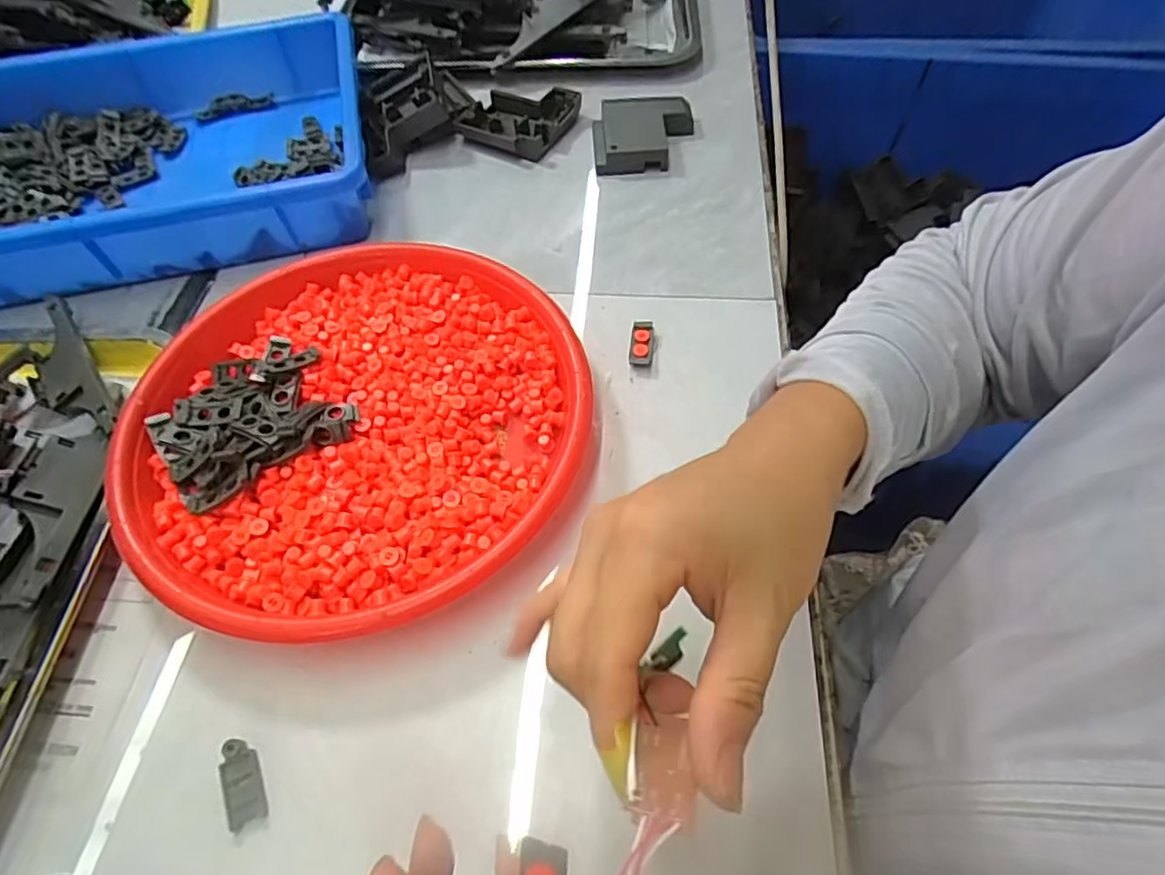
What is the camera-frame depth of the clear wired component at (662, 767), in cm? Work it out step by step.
Edges: (666, 713), (661, 821)
Real size across the line of sight ≈ 2.9 cm
Apparent size = √((666 - 661)² + (821 - 713)²) = 108 px
Focal length ≈ 630 px
Depth = focal length × real size / apparent size = 630 × 2.9 / 108 = 16.9 cm
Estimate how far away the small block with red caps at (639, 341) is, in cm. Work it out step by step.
Edges: (642, 322), (640, 367)
Real size across the line of sight ≈ 2.9 cm
Apparent size = √((642 - 640)² + (367 - 322)²) = 45 px
Depth = focal length × real size / apparent size = 630 × 2.9 / 45 = 40.6 cm
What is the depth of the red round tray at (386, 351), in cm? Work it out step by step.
Edges: (110, 442), (589, 442)
Real size across the line of sight ≈ 27.4 cm
Apparent size = 589 - 110 = 479 px
Depth = focal length × real size / apparent size = 630 × 27.4 / 479 = 36.0 cm
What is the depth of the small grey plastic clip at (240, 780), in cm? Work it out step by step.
Edges: (233, 737), (249, 824)
Real size across the line of sight ≈ 3.8 cm
Apparent size = √((249 - 233)² + (824 - 737)²) = 88 px
Depth = focal length × real size / apparent size = 630 × 3.8 / 88 = 27.2 cm
